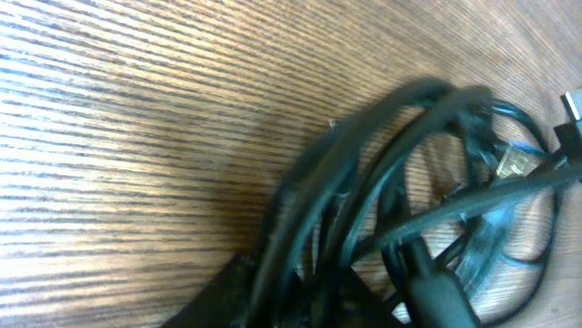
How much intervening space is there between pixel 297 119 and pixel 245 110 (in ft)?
0.06

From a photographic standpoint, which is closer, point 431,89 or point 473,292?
point 431,89

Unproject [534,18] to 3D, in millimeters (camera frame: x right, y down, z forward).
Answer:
(152, -91, 182)

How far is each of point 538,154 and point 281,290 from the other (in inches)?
8.97

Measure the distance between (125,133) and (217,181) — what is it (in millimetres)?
29

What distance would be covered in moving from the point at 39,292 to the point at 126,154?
39 millimetres

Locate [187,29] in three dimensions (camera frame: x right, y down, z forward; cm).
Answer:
(-2.8, -3.7, 8.0)

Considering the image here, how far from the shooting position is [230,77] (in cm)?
8.9

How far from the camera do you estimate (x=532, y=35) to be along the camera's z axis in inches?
7.28

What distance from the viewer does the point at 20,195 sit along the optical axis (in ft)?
0.22

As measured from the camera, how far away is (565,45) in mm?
213

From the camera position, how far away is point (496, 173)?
0.15 metres

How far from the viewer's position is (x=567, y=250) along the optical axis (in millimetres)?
290

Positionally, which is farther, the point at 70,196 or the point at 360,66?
the point at 360,66

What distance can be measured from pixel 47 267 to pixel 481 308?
0.25 meters

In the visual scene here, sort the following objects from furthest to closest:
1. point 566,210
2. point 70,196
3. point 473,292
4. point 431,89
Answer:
point 566,210
point 473,292
point 431,89
point 70,196

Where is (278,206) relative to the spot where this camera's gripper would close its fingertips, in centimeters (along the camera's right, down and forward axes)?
(-0.4, -1.9, 0.9)

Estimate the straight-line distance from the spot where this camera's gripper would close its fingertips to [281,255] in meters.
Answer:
0.01

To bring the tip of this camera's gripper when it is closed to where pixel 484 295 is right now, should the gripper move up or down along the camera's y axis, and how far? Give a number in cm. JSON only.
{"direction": "down", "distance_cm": 5.9}

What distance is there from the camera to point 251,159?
0.10 meters

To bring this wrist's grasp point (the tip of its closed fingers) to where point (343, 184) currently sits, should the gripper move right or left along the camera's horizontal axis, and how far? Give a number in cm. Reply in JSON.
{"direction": "right", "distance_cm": 1.8}

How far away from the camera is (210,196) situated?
0.09 meters

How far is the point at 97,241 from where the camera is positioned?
0.08 m

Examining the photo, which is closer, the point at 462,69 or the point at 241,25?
the point at 241,25

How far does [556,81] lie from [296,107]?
0.23 metres

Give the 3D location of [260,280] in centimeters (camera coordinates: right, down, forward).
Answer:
(-0.9, 3.3, 8.5)

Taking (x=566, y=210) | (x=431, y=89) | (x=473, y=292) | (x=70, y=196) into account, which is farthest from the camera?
(x=566, y=210)
